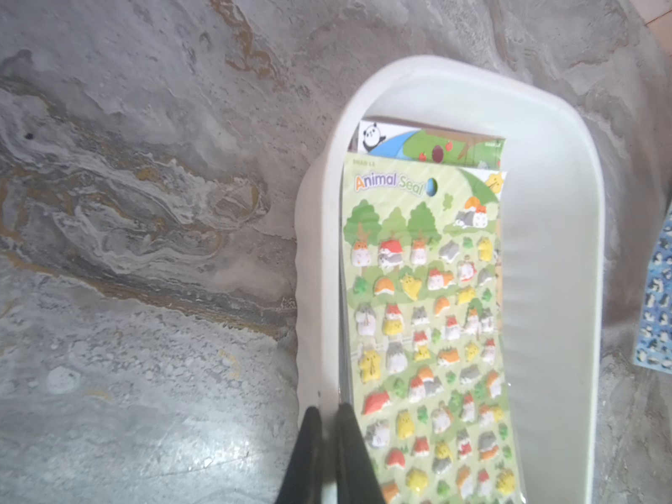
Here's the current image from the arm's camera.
[INFO] lens-to-panda-headed sheet near [374, 137] distance: 12 centimeters.
[INFO] the uppermost sheet near [422, 349] vs the storage box near [553, 262] farther: The storage box.
[INFO] depth at the spot at pixel [287, 105]: 14 centimeters.
[INFO] farther item, the spot at pixel [563, 202] vs the spot at pixel [167, 327]: The spot at pixel [563, 202].
[INFO] depth at the spot at pixel [256, 424]: 14 centimeters.
[INFO] the uppermost sheet near [422, 349] / the panda-headed sheet near [374, 137] distance: 9 centimeters.
[INFO] Euclidean distance the storage box near [553, 262] to the spot at pixel [327, 378]: 14 centimeters.
[INFO] measured distance the spot at pixel [58, 45] to the spot at pixel [287, 105]: 9 centimeters.
